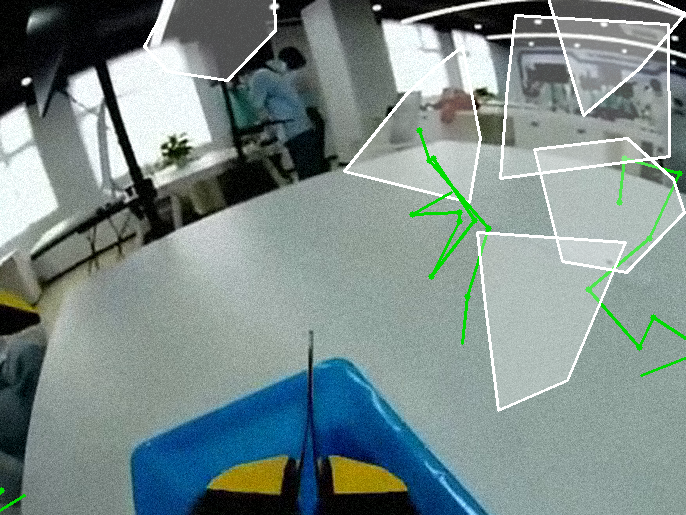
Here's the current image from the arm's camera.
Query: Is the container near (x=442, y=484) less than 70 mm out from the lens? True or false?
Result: False
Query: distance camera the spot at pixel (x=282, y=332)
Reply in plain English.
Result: The photo places the spot at pixel (x=282, y=332) at a depth of 273 mm.
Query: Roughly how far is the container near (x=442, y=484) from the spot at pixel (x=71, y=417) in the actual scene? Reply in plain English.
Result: Straight-line distance, the container near (x=442, y=484) to the spot at pixel (x=71, y=417): 307 mm.
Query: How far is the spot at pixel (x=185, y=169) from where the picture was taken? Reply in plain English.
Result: As far as I can tell, the spot at pixel (x=185, y=169) is 2103 mm from the camera.
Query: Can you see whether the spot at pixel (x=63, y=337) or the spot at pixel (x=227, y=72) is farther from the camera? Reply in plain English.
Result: Between the spot at pixel (x=227, y=72) and the spot at pixel (x=63, y=337), the one that lies farther from the camera is the spot at pixel (x=227, y=72).
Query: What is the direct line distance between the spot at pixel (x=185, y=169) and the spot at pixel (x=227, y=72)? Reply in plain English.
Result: Taking depth into account, the spot at pixel (x=185, y=169) and the spot at pixel (x=227, y=72) are 919 mm apart.
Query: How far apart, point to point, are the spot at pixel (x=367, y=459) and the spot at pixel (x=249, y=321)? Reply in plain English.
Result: The estimated distance from the spot at pixel (x=249, y=321) to the spot at pixel (x=367, y=459) is 184 mm.
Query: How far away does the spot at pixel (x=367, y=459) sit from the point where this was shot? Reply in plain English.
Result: Relative to the camera, the spot at pixel (x=367, y=459) sits at a depth of 149 mm.
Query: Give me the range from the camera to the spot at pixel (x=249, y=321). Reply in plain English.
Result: As far as I can tell, the spot at pixel (x=249, y=321) is 296 mm from the camera.
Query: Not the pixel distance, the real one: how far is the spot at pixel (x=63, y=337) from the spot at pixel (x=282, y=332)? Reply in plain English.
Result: Taking depth into account, the spot at pixel (x=63, y=337) and the spot at pixel (x=282, y=332) are 342 mm apart.
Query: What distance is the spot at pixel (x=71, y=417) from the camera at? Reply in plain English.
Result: The z-distance from the camera to the spot at pixel (x=71, y=417) is 197 mm.
